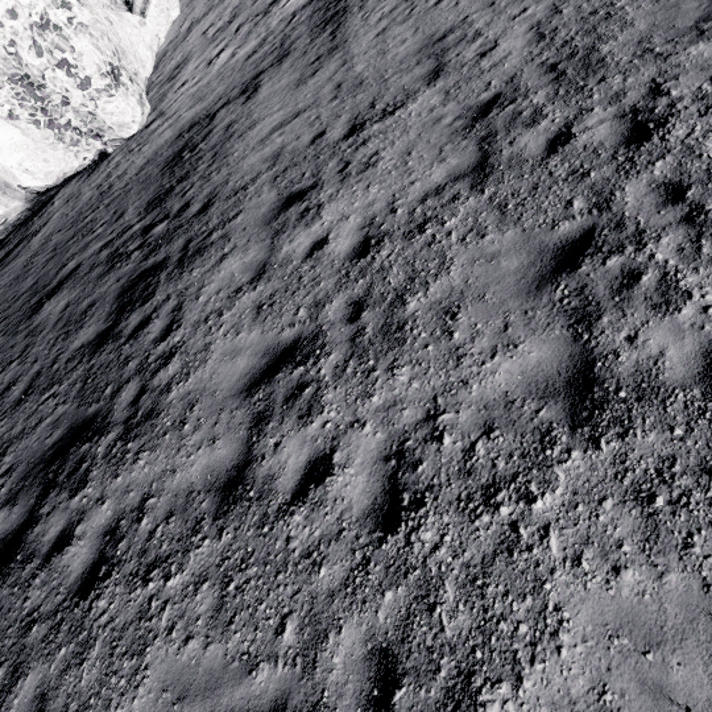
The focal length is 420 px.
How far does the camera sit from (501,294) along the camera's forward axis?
5024 mm

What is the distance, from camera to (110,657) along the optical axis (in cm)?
481

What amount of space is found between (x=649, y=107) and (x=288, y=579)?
755 cm

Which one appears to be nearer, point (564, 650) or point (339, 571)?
point (564, 650)

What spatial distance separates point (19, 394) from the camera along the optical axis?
379 inches

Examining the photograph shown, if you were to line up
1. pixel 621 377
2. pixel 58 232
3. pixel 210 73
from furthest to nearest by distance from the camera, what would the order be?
pixel 210 73
pixel 58 232
pixel 621 377

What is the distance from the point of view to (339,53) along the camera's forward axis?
12.3 metres

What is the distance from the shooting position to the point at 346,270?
6.64 metres

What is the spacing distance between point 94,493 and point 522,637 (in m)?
6.06

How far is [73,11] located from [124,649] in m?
20.5

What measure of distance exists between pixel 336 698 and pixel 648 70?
8812mm

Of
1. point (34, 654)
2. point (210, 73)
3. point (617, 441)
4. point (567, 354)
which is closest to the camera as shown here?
point (617, 441)

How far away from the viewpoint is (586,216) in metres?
5.09

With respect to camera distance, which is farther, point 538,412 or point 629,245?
point 629,245

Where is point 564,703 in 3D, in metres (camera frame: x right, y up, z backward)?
(1.44, -2.38, -2.92)

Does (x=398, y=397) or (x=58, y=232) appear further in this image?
(x=58, y=232)

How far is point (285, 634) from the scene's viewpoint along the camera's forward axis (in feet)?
13.3

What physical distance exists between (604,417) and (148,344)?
300 inches

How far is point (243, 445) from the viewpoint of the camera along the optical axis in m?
5.62

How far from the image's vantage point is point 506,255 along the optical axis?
5.32 metres

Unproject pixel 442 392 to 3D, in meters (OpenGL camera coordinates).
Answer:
(0.97, -0.40, -4.67)

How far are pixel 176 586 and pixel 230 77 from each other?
1747 centimetres

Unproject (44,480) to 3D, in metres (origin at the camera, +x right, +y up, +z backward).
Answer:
(-5.12, -2.04, -7.25)
